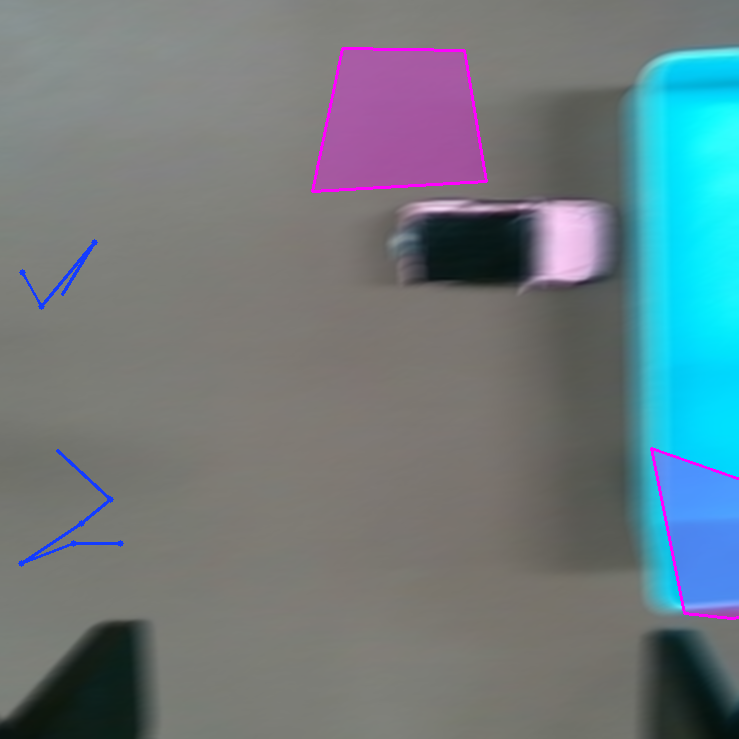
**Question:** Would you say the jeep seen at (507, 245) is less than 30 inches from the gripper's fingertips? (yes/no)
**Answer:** yes

